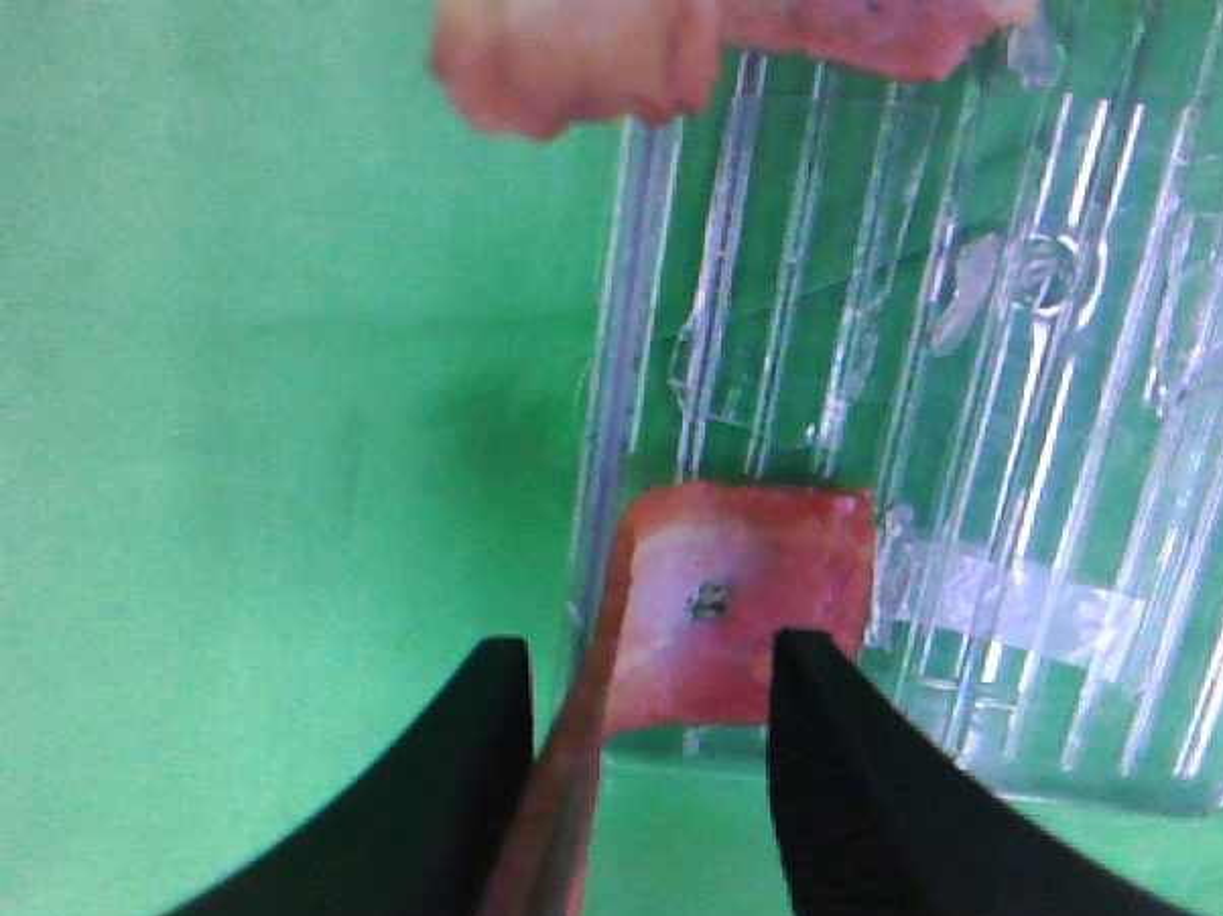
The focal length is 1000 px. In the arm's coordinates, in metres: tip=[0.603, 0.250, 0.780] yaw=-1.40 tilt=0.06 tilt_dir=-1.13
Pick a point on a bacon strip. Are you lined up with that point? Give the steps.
Bacon strip: at (742, 612)
Going straight down, the gripper lands at: (628, 554)
Error right in the image ≈ 0.019 m
Error up in the image ≈ -0.010 m
Image right, in the arm's axes = (cos(yaw), sin(yaw)) = (cos(-1.40), sin(-1.40)) = (0.170, -0.985)
Image up, in the arm's axes = (-sin(yaw), cos(yaw)) = (0.985, 0.170)
Move = error right · image right + error up · image up = 0.019 · (0.170, -0.985) + (-0.010) · (0.985, 0.170) = (-0.007, -0.020) m
Goal = tip + move = (0.603, 0.250) + (-0.007, -0.020) = (0.596, 0.230) m
Length of the move = √((-0.007)² + (-0.020)²) = 0.021 m
Lined up (within 0.02 m)? 0.021 ≥ 0.02, so no
